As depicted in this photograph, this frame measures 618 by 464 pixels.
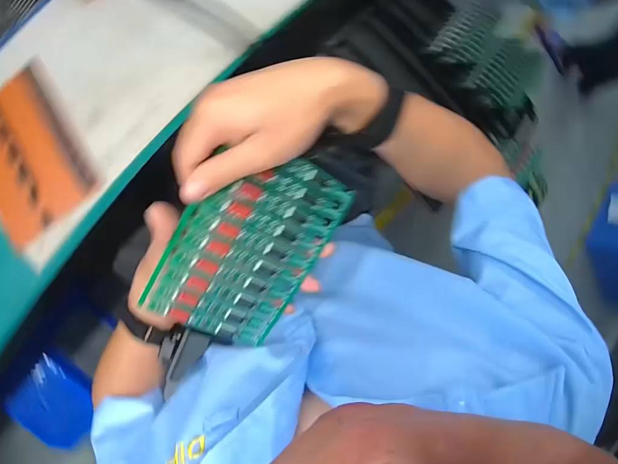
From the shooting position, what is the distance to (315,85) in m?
0.23

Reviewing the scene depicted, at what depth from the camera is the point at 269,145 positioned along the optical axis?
234mm

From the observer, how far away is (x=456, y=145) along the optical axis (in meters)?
0.31

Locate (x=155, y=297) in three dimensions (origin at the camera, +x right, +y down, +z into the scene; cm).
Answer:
(-12.1, 5.4, 27.4)

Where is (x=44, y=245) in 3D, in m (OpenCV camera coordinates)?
(-0.274, 0.018, 0.314)

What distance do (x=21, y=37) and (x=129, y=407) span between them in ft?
1.41

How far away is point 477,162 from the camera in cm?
32.2

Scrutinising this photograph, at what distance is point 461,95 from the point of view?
2.139ft

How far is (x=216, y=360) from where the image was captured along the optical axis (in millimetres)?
343

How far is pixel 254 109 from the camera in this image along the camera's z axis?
0.727 ft

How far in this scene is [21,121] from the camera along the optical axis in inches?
11.19

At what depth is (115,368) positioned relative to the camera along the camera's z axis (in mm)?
344

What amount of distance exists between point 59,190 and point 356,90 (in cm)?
29.7

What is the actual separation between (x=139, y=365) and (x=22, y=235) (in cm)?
19.1

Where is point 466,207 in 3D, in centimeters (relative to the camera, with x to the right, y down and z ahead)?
(15.1, -2.0, 32.7)
